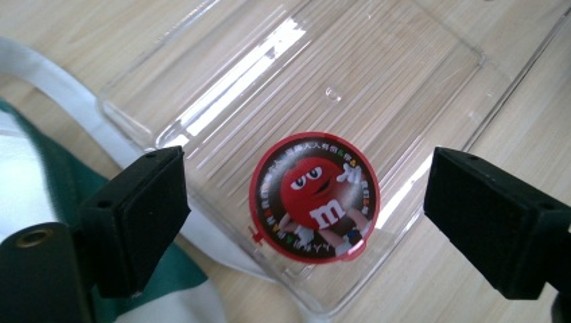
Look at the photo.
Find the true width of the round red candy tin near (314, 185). It measures about 2.5in.
